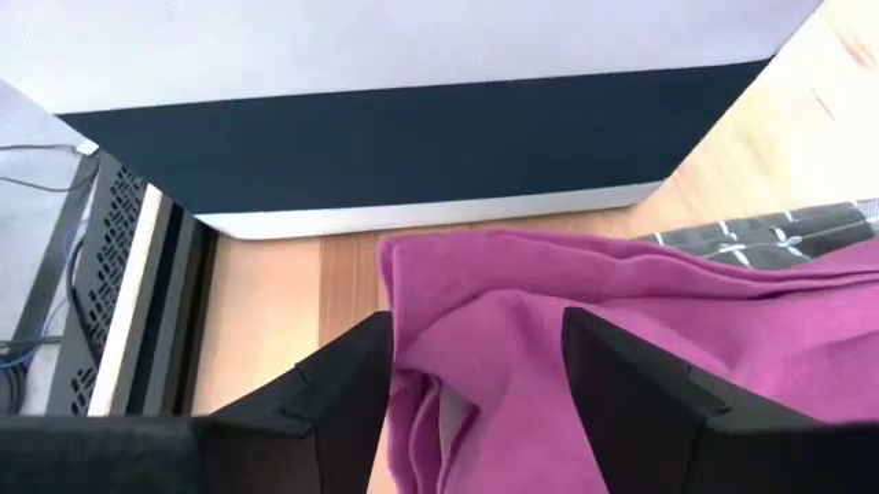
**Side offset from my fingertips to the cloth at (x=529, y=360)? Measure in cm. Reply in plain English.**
Something like 2.1cm right.

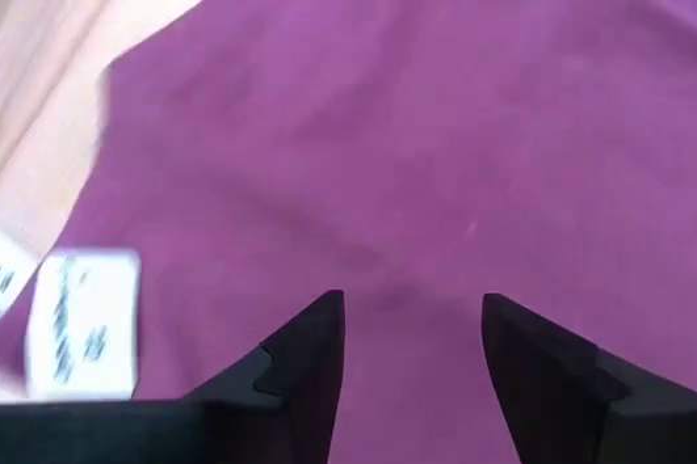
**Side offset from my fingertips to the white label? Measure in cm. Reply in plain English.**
Something like 11.2cm left.

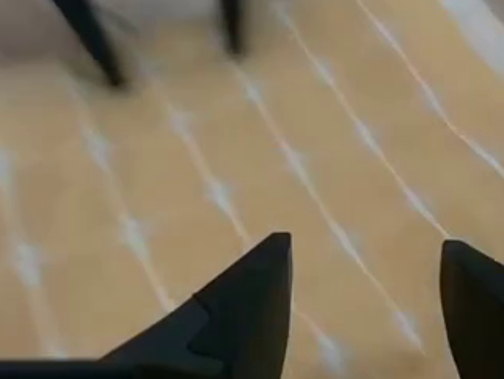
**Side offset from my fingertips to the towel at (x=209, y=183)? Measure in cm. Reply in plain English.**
Something like 4.8cm left.

